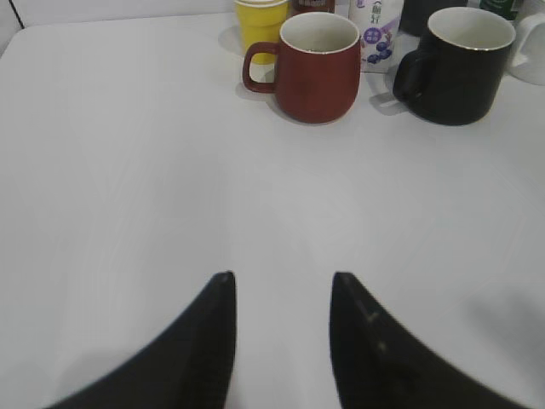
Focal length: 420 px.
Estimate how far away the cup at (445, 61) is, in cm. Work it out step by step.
True span ≈ 8.7 cm
Opposite edges: (414, 51), (499, 79)
Span in pixels = √((499 - 414)² + (79 - 51)²) = 89 px
Distance = focal length · true span / span in pixels = 420 · 8.7 / 89 = 41.1 cm
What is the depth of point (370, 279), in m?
0.314
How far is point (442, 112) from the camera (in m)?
0.420
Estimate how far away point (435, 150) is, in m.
0.406
